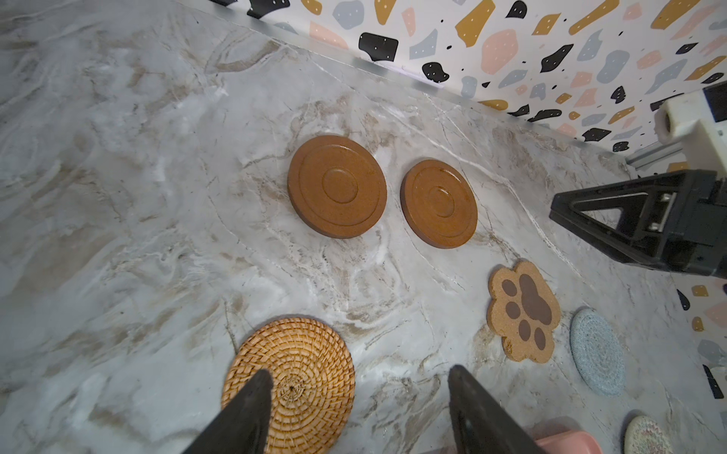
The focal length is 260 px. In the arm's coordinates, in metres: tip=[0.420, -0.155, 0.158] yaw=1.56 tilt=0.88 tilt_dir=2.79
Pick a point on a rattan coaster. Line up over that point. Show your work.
Rattan coaster: pixel (290, 382)
Going straight down, the gripper lands at: (298, 355)
Offset right in the picture ≈ -0.005 m
Offset up in the picture ≈ -0.020 m
Picture right, in the arm's axes = (cos(yaw), sin(yaw)) = (cos(1.56), sin(1.56)) = (0.011, 1.000)
Picture up, in the arm's axes = (-sin(yaw), cos(yaw)) = (-1.000, 0.011)
Move = offset right × picture right + offset up × picture up = -0.005 × (0.011, 1.000) + (-0.020) × (-1.000, 0.011) = (0.020, -0.005) m
Goal = tip + move = (0.420, -0.155) + (0.020, -0.005) = (0.440, -0.160) m
Distance to move = √(0.020² + (-0.005)²) = 0.021 m
Lined up to begin with (within 0.02 m)? 0.021 ≥ 0.02, so no
